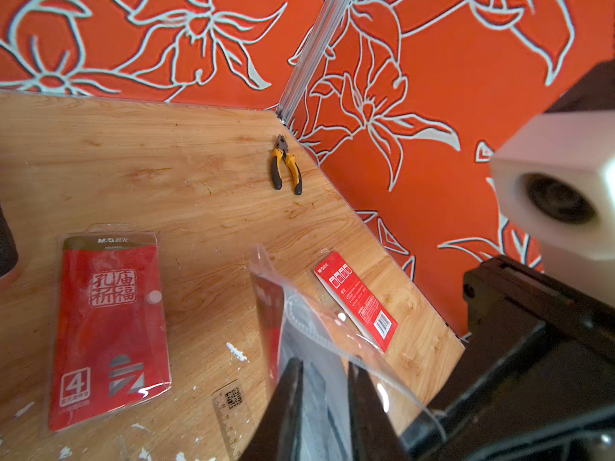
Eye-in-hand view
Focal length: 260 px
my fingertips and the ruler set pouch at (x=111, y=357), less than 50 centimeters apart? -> Yes
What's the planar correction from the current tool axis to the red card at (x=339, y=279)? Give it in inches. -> Right 1.2 inches, down 7.3 inches
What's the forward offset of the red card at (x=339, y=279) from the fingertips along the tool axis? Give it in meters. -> 0.284 meters
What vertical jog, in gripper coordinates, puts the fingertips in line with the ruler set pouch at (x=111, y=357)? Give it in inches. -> Down 4.4 inches
